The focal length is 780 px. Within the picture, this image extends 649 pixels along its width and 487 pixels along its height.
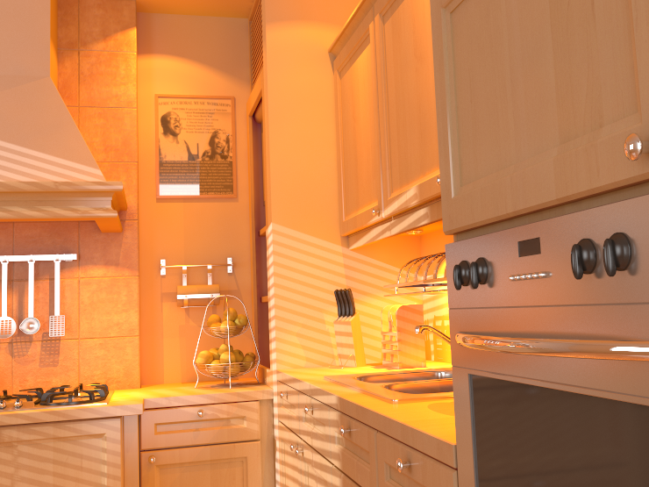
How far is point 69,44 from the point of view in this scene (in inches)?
136

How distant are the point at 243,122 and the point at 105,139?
0.65 m

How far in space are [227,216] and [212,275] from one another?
0.28m

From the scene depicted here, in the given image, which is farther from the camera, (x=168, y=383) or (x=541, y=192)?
(x=168, y=383)

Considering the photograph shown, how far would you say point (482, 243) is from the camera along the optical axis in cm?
109

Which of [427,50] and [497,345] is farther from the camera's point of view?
[427,50]

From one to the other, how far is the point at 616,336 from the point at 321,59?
2504mm

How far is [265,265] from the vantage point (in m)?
3.70

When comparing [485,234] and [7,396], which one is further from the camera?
[7,396]

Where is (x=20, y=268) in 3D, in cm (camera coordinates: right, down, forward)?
(-126, 10, 333)

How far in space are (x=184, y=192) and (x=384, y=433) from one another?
2.29 m

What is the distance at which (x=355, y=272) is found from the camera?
10.1ft

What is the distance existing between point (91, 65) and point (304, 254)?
133 centimetres

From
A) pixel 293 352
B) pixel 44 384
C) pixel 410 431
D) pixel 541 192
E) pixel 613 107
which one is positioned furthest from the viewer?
pixel 44 384

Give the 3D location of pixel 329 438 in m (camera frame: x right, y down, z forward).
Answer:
(0.01, 0.52, 2.09)

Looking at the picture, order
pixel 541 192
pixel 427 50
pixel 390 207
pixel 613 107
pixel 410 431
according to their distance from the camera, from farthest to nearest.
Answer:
pixel 390 207 > pixel 427 50 > pixel 410 431 > pixel 541 192 > pixel 613 107

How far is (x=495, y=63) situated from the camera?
105 centimetres

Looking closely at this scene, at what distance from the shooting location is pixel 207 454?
2986mm

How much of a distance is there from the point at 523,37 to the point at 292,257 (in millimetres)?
2107

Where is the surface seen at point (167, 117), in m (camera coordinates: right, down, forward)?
(-0.73, -0.59, 3.66)

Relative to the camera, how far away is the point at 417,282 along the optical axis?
7.45 ft

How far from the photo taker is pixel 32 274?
3.30 m

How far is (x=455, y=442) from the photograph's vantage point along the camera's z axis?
4.02ft
